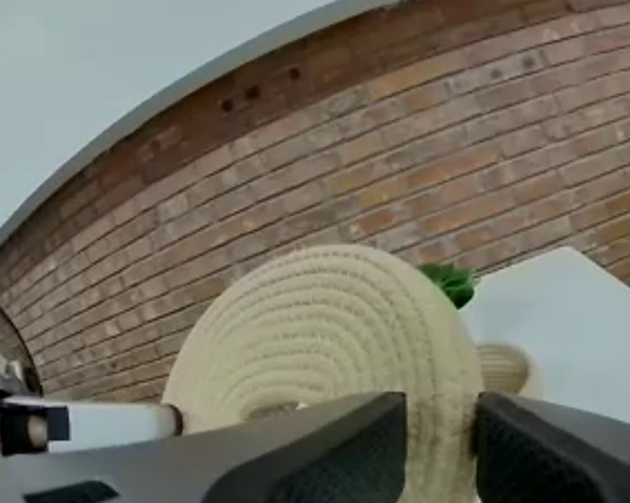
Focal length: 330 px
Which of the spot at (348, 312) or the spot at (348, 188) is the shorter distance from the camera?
the spot at (348, 312)
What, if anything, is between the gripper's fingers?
The edge of a cream-coloured woven item with a ridged, coiled pattern is between the fingers.
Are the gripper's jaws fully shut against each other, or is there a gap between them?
There is a gap between the jaws, so they are not fully shut.
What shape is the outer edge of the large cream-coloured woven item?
Its outer edge is rounded.
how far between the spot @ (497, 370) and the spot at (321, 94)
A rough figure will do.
73 centimeters
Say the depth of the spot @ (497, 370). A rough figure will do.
33 centimeters
